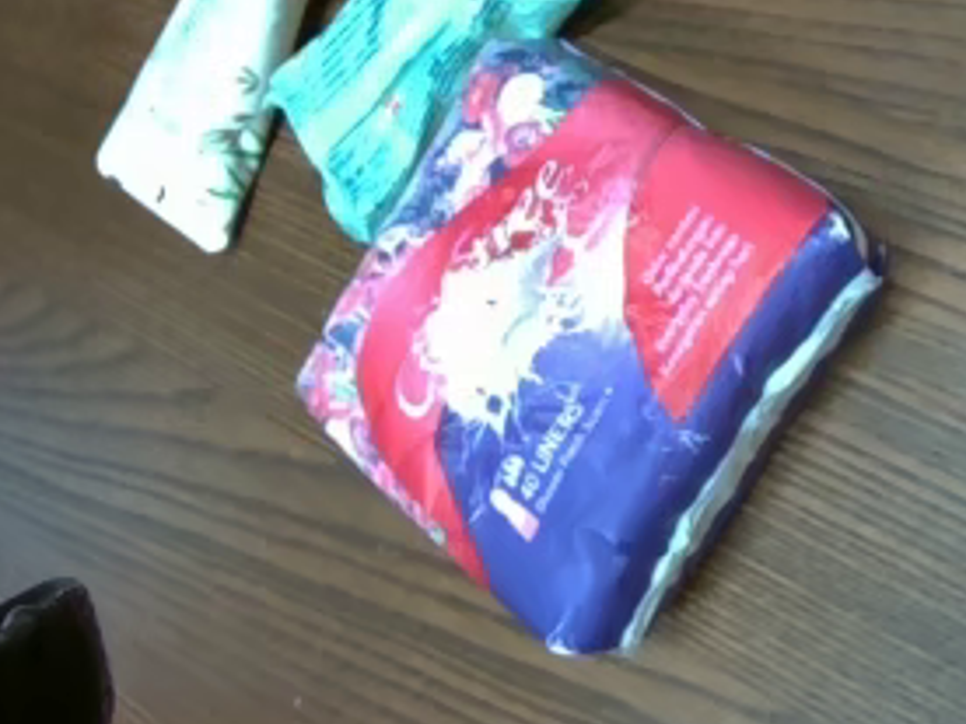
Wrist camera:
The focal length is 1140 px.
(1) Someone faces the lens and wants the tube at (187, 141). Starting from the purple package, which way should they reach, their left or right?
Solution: Right
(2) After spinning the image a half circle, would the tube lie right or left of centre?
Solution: Right
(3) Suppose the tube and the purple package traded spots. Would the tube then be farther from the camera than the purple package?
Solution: No
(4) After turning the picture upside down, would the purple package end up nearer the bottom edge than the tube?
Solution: No
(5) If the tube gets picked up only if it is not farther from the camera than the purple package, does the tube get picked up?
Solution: No
